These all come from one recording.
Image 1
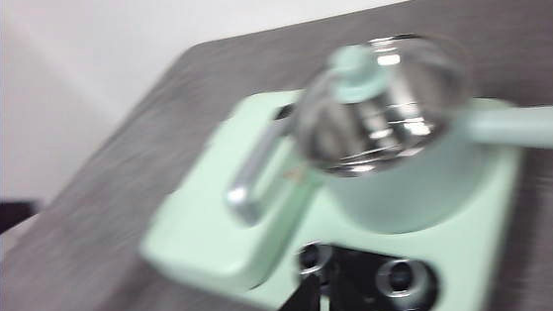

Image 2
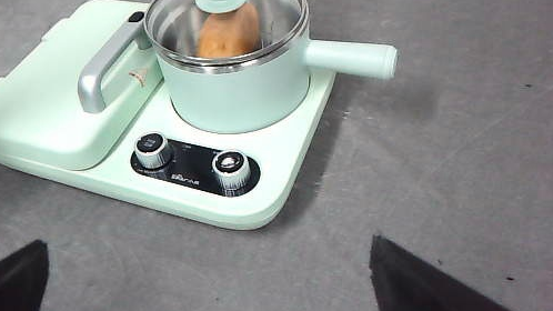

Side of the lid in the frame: left.
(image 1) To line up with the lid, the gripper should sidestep right.
